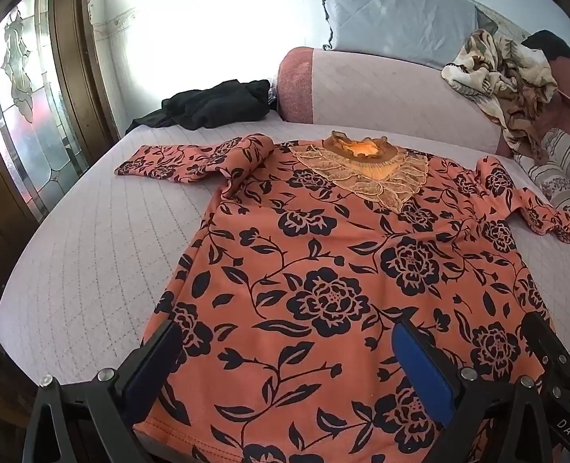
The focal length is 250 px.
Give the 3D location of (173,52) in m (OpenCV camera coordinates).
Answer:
(-0.459, -0.756, 0.743)

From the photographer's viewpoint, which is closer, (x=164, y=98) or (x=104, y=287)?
(x=104, y=287)

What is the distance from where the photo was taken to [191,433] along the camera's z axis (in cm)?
13.0

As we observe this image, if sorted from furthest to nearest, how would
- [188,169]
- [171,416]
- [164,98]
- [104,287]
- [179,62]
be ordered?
1. [164,98]
2. [179,62]
3. [188,169]
4. [104,287]
5. [171,416]

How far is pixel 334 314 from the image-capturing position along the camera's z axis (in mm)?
205

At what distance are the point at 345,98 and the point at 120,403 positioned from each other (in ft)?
2.303

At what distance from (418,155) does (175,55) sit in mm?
982

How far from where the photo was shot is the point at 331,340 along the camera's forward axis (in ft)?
0.616

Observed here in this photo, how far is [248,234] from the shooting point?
0.912 ft

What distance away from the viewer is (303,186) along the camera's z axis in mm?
350

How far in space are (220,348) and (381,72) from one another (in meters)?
0.725

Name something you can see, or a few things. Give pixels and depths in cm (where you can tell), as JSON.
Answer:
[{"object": "pale quilted bed", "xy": [87, 264], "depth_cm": 26.6}, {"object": "pink bolster", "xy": [367, 92], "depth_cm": 56.1}, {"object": "black garment", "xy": [215, 104], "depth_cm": 54.3}, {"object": "brown patterned blanket", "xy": [503, 84]}]

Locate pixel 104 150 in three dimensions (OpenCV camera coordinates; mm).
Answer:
(-837, -399, 875)

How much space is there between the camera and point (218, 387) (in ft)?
0.532

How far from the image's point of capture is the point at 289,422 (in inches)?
5.50

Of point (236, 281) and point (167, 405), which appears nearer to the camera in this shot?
point (167, 405)

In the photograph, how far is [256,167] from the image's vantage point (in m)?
0.372

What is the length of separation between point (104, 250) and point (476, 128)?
938mm
